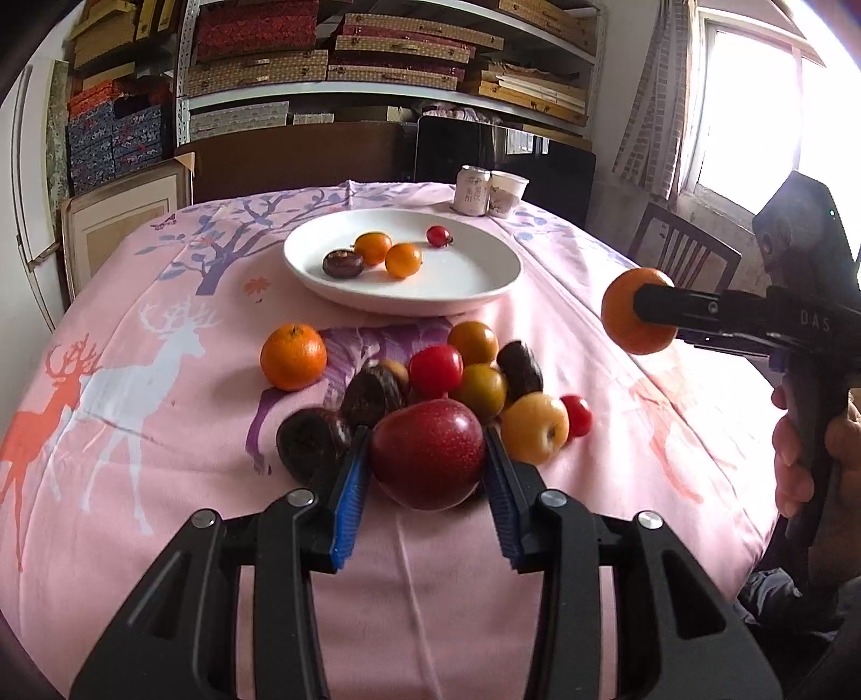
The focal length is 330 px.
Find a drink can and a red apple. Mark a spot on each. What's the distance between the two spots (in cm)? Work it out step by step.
Drink can: at (471, 189), depth ~ 54.6 cm
Red apple: at (427, 453), depth ~ 10.1 cm
Gap across the image ~ 34.1 cm
Depth gap = 54.6 - 10.1 = 44.5 cm
Straight-line distance = sqrt(gap across the image**2 + depth gap**2) = sqrt(34.1**2 + 44.5**2) = 56.1 cm
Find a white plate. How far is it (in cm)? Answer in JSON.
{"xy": [468, 269], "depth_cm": 37.5}
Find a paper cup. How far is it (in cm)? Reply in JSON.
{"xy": [505, 192], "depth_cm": 55.4}
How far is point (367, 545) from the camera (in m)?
0.14
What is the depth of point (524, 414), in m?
0.18
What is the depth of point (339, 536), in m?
0.07
